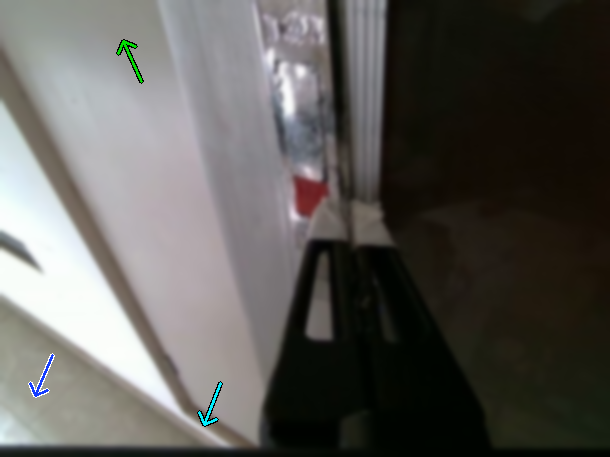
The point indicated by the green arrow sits 0.44 meters from the camera.
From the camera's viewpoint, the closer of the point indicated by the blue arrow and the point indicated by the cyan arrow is the point indicated by the cyan arrow.
